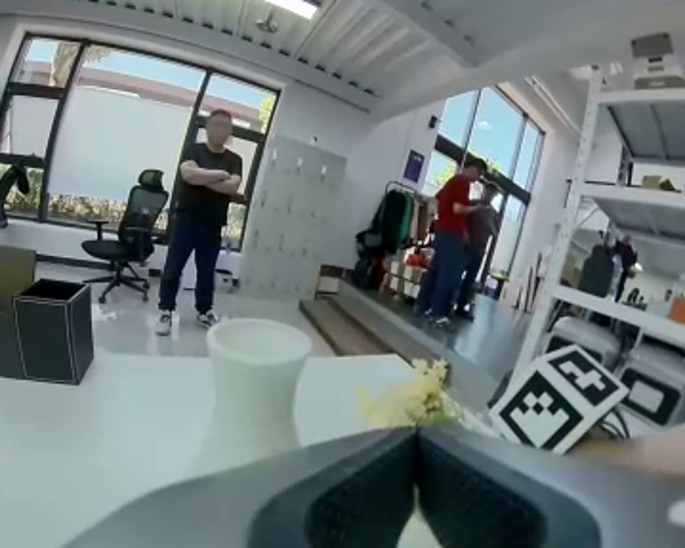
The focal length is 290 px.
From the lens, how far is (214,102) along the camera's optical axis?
3.299 metres

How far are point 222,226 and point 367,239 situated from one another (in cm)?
200.1

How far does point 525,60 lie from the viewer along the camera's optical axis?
1.583m

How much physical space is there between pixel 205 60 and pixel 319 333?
341.5 cm

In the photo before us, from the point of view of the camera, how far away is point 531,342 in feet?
3.125

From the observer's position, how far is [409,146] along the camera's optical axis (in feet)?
13.265

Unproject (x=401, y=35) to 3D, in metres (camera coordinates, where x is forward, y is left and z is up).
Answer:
(2.190, -0.434, 2.206)

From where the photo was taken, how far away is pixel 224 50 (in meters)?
2.855

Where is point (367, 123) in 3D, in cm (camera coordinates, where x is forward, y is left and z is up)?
(376.7, -28.1, 210.1)

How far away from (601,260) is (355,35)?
2.918 m

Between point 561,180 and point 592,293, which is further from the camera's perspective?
point 561,180

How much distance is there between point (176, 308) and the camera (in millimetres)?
2529

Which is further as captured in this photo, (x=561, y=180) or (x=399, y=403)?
(x=561, y=180)

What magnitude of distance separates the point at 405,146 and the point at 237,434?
4466mm

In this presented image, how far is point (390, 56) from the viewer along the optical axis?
2.592m

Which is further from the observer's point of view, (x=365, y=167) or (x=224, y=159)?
(x=365, y=167)

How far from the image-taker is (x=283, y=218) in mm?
3263

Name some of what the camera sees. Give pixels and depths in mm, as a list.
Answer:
- vase [256,380]: 150 mm
